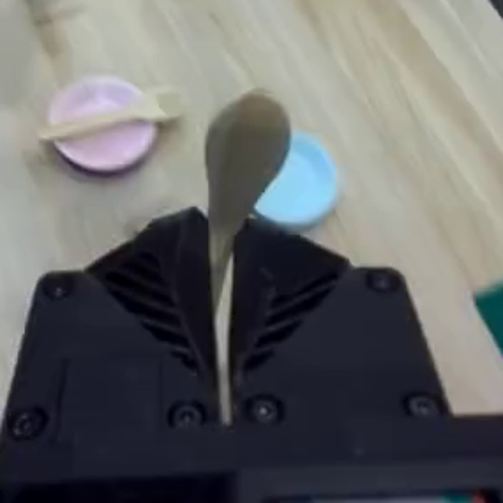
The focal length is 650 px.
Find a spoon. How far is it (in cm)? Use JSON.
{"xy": [159, 106], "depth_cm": 50.5}
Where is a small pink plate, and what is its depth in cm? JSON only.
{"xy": [108, 150], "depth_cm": 48.6}
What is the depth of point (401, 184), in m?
0.517
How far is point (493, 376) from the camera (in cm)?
46.1
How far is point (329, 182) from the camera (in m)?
0.497
